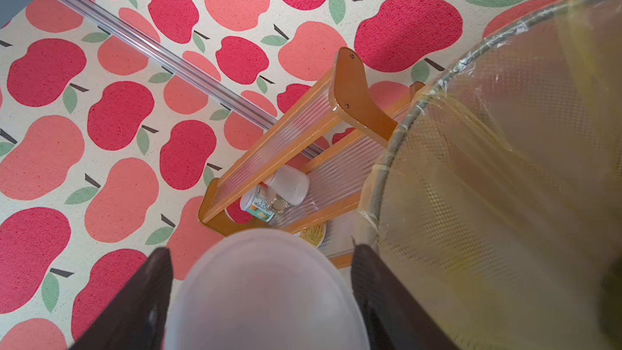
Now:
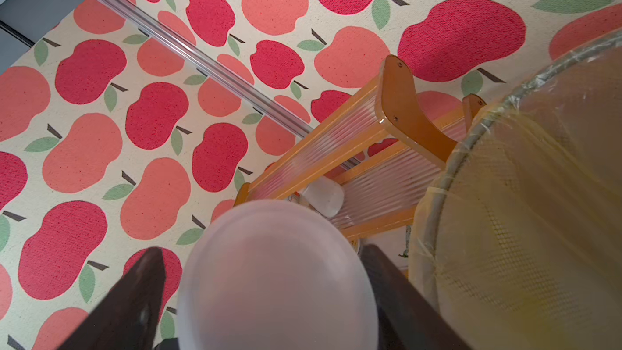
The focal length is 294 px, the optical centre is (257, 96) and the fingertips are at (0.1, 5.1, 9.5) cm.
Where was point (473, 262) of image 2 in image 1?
[411, 228]
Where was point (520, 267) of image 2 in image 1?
[451, 230]
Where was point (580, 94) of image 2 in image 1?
[493, 75]
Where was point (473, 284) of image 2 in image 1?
[411, 247]
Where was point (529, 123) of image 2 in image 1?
[455, 103]
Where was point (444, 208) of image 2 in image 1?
[387, 182]
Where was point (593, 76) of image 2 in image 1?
[502, 60]
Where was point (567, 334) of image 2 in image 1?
[489, 283]
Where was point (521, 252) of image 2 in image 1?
[452, 217]
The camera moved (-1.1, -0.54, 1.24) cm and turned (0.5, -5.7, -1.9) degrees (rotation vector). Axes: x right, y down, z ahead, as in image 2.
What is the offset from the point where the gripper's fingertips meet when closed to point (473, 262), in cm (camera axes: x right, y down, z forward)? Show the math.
Same point in image 1: (411, 228)
Lens distortion: small
Without the rotation = (411, 228) rotated by (-0.5, 5.7, 1.9) degrees = (446, 245)
Parallax in x = 446 - 473 = -27 px
Pixels from centre = 446 - 257 = 189 px
Depth = (focal length × move right - pixels from centre × move ahead) / parallax = (294 × (-1.1) - 189 × 1.24) / (-27) = (-323.4 - 234.36) / (-27) = -557.76 / (-27) = 20.7 cm
Right of the camera ≈ 15.2 cm
Down from the camera ≈ 11.0 cm
Offset = (right, down, depth) - fingertips = (15.2, 11.0, 20.7) - (0.1, 5.1, 9.5) = (15.1, 5.9, 11.2) cm
Between the fingers? no
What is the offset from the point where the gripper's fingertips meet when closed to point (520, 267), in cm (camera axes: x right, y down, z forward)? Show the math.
Same point in image 1: (451, 230)
Lens distortion: small
Without the rotation = (451, 230) rotated by (-0.5, 5.7, 1.9) degrees = (492, 251)
Parallax in x = 492 - 520 = -28 px
Pixels from centre = 492 - 257 = 235 px
Depth = (focal length × move right - pixels from centre × move ahead) / parallax = (294 × (-1.1) - 235 × 1.24) / (-28) = (-323.4 - 291.4) / (-28) = -614.8 / (-28) = 22.0 cm
Right of the camera ≈ 19.7 cm
Down from the camera ≈ 12.0 cm
Offset = (right, down, depth) - fingertips = (19.7, 12.0, 22.0) - (0.1, 5.1, 9.5) = (19.6, 6.9, 12.5) cm
Between the fingers? no
